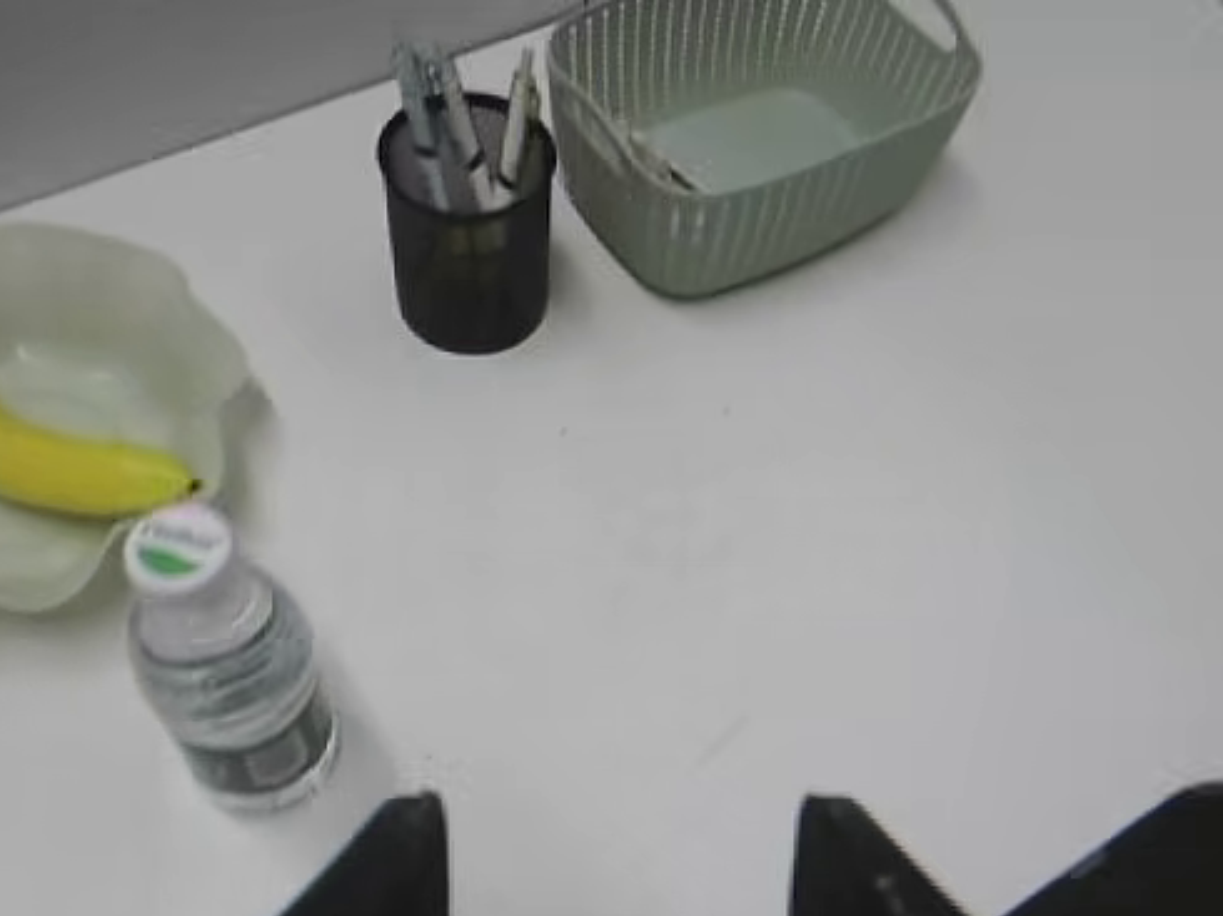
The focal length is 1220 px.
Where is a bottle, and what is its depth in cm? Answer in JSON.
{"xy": [233, 660], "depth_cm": 39.3}
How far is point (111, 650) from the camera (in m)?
0.53
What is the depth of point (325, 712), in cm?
46.7
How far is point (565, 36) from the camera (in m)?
0.63
